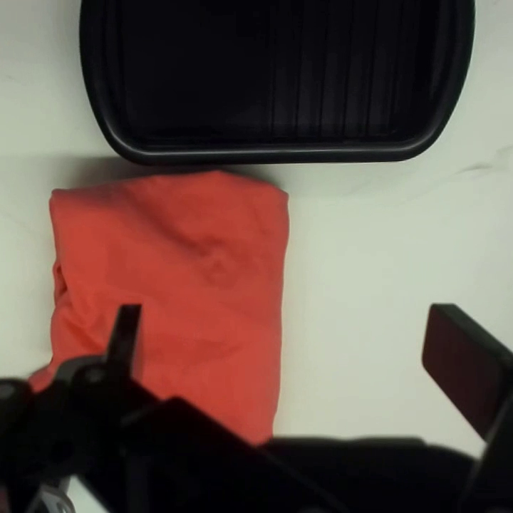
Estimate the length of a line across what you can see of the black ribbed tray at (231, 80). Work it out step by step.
Real size ≈ 25.3 cm
Edge pixels: (85, 81), (463, 81)
Size in pixels = 463 − 85 = 378 px
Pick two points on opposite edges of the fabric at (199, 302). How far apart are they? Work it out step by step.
Real size ≈ 16.5 cm
Edge pixels: (56, 288), (280, 311)
Size in pixels = √((280 − 56)² + (311 − 288)²) = 225 px
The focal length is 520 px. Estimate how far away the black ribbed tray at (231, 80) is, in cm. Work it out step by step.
Depth = focal length × real size / size in pixels = 520 × 25.3 / 378 = 34.8 cm
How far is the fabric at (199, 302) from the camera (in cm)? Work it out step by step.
Depth = focal length × real size / size in pixels = 520 × 16.5 / 225 = 38.1 cm
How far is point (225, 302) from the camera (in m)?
0.359
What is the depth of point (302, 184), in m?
0.397
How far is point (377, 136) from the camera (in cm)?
37.4
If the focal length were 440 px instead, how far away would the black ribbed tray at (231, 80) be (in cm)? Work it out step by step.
Depth = focal length × real size / size in pixels = 440 × 25.3 / 378 = 29.4 cm
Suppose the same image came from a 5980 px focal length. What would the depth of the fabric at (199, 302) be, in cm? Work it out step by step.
Depth = focal length × real size / size in pixels = 5980 × 16.5 / 225 = 438.5 cm
